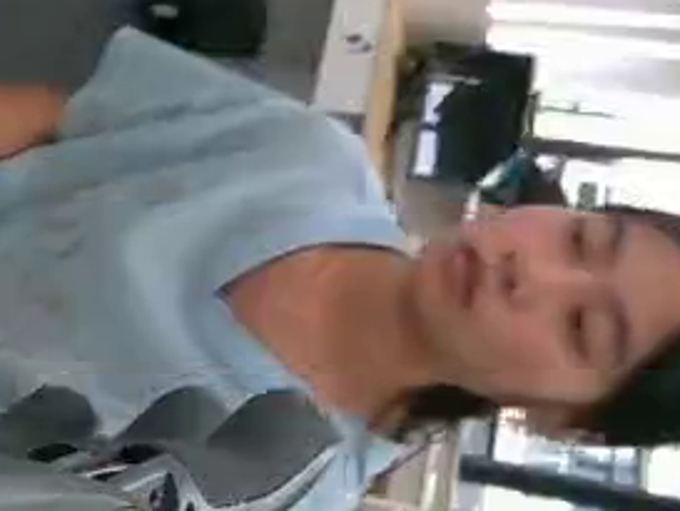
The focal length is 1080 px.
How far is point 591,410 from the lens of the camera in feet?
2.761

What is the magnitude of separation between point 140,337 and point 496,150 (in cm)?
198.4

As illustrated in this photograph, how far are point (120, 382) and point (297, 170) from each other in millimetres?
235

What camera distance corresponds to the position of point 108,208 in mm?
891

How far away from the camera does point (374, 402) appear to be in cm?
89.4

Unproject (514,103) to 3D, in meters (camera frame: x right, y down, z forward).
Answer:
(0.398, -0.369, 2.729)

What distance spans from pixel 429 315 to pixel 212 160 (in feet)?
0.740

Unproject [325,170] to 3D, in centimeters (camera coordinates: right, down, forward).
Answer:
(-1.6, -7.3, 94.3)

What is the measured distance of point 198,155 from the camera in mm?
942

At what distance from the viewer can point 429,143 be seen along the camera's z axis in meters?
2.770

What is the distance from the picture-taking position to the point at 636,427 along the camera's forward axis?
33.31 inches

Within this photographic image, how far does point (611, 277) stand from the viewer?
2.660 feet

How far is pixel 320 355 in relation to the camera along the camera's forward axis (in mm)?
892

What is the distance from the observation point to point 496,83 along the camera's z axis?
2.727 m

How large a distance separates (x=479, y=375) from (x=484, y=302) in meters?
0.058

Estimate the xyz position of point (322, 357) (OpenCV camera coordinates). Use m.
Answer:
(-0.018, 0.080, 0.892)
